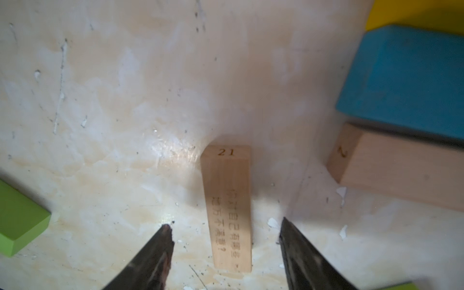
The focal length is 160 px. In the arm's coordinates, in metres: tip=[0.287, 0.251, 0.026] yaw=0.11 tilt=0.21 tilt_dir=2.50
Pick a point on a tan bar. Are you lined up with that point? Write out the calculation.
Tan bar: pixel (230, 208)
Where the gripper would land: (228, 233)
Gap right in the picture ≈ 0.001 m
Gap up in the picture ≈ 0.016 m
Picture right, in the arm's axes = (cos(yaw), sin(yaw)) = (cos(0.11), sin(0.11)) = (0.994, 0.110)
Picture up, in the arm's axes = (-sin(yaw), cos(yaw)) = (-0.110, 0.994)
Move = gap right × picture right + gap up × picture up = 0.001 × (0.994, 0.110) + 0.016 × (-0.110, 0.994) = (-0.001, 0.016) m
Goal = tip + move = (0.287, 0.251) + (-0.001, 0.016) = (0.286, 0.267) m
Distance to move = √((-0.001)² + 0.016²) = 0.016 m
Lined up (within 0.02 m)? 0.016 < 0.02, so yes
